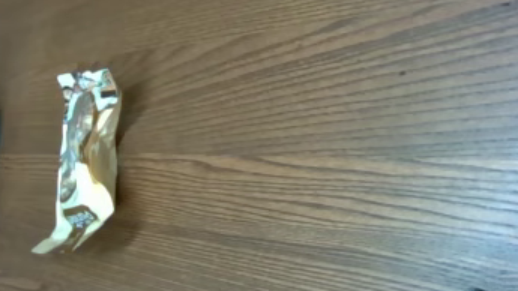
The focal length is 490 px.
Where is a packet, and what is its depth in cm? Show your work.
Location: (92, 95)
Edges: (69, 251), (96, 70)
Size in the image = sqrt((96 - 69)**2 + (251 - 70)**2) = 183 px
Real size ~ 20.6 cm
Distance = focal length * real size / size in the image = 490 * 20.6 / 183 = 55.2 cm
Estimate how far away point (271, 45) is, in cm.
45.9
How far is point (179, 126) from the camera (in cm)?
51.0
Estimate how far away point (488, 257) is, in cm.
32.1
